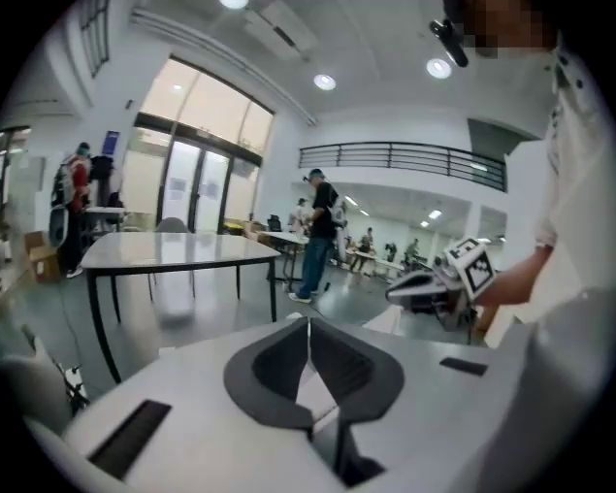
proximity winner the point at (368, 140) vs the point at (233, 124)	point at (233, 124)
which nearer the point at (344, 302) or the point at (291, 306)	point at (291, 306)
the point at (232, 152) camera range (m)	3.33
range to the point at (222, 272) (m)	2.15
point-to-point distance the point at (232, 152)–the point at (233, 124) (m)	0.82
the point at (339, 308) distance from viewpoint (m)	1.90
